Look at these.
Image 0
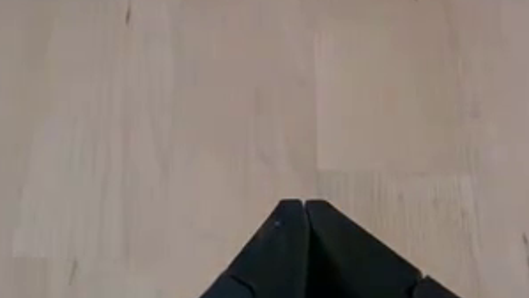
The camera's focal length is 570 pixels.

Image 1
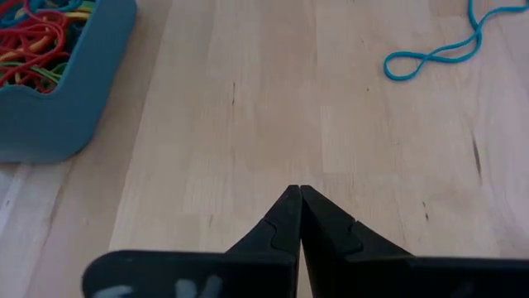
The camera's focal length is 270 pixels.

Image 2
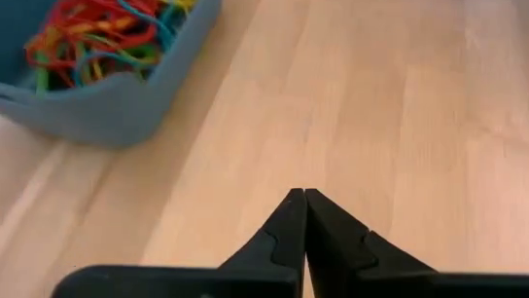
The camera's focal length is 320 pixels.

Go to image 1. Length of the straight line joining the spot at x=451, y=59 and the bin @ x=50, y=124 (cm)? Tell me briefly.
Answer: My estimate is 28.2cm.
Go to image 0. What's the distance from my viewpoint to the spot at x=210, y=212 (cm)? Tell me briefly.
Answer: About 17.4cm.
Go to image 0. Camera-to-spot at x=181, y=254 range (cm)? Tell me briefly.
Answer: 16.9cm, roughly.
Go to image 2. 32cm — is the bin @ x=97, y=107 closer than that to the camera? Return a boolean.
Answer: true
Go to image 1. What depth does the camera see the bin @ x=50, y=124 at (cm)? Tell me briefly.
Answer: Depth: 16.8cm.
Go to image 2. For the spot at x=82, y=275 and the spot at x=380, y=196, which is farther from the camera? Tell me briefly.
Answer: The spot at x=380, y=196 is more distant.
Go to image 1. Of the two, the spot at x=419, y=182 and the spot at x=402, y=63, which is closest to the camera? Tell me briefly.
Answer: The nearer one is the spot at x=419, y=182.
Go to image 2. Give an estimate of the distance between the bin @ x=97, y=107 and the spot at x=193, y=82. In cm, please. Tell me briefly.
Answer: My estimate is 9.3cm.
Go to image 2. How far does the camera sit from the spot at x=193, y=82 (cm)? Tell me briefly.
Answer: 24.8cm or so.
